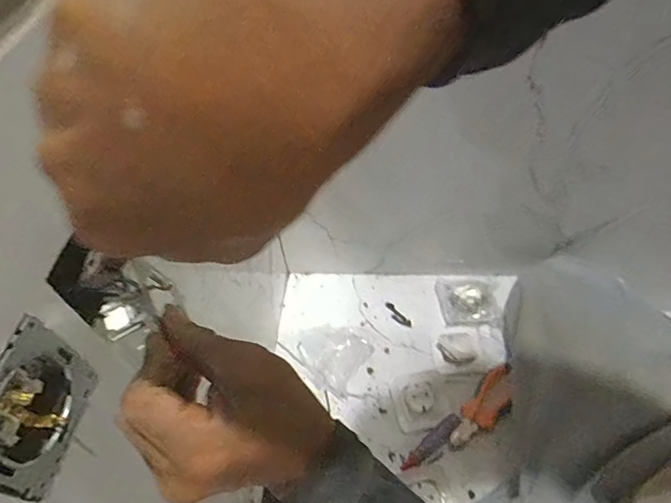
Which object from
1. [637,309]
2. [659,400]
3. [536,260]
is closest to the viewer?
[659,400]

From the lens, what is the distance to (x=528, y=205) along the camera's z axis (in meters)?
0.719

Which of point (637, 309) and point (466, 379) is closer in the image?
point (637, 309)

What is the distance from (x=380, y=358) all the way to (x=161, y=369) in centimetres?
55.1

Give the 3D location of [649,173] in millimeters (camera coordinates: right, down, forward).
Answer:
(418, -104, 622)

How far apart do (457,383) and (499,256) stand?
23.6 centimetres

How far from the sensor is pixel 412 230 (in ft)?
2.661

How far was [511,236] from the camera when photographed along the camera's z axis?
0.775 meters

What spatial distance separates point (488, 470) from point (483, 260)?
341mm

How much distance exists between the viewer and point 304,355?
2.506 feet

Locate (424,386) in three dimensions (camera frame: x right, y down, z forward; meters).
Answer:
(0.133, 0.201, 0.696)

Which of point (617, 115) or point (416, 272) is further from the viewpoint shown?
point (416, 272)

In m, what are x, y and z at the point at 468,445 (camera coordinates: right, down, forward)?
(0.186, 0.272, 0.655)

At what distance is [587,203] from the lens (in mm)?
691

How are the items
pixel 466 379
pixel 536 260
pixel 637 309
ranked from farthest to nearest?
pixel 536 260 > pixel 466 379 > pixel 637 309

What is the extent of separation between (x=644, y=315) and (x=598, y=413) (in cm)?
14.1

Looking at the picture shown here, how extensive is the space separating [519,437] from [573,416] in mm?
89

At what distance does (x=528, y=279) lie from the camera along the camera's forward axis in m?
0.712

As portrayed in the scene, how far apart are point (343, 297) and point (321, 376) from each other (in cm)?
15.4

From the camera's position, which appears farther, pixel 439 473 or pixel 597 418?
pixel 439 473

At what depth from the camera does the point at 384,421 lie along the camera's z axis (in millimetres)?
695

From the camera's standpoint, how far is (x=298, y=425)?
0.273 metres

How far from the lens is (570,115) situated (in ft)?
1.914
